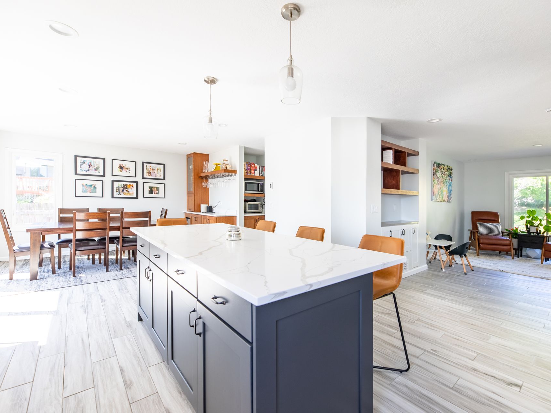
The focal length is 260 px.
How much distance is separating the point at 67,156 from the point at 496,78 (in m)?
6.76

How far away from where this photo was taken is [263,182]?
6.11 meters

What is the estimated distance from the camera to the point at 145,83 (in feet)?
8.65

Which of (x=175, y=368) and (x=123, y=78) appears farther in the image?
(x=123, y=78)

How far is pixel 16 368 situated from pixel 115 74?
239cm

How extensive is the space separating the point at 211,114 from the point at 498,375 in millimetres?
3464

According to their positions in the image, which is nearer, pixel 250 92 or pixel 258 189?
pixel 250 92

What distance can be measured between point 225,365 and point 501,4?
2.40 meters

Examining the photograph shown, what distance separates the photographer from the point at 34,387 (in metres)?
1.67

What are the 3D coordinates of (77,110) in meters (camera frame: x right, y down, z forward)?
(-2.56, -1.24, 3.53)

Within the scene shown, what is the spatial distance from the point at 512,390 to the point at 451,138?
4145 millimetres

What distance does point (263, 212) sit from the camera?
6.03 metres

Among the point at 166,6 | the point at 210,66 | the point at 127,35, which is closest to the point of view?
the point at 166,6

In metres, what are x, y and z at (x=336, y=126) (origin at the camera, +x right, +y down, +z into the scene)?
(0.85, -1.10, 3.60)

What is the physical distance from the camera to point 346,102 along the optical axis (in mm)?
3016

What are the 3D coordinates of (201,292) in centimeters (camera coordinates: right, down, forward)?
(-34, 40, 124)

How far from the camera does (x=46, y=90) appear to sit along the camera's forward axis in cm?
290

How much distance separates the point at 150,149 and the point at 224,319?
5.95m

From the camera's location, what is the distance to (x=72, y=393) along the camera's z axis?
161 centimetres

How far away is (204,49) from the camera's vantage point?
6.63ft

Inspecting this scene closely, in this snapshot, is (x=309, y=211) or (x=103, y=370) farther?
(x=309, y=211)

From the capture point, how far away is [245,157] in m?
6.62

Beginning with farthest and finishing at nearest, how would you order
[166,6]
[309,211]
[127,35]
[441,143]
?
1. [441,143]
2. [309,211]
3. [127,35]
4. [166,6]
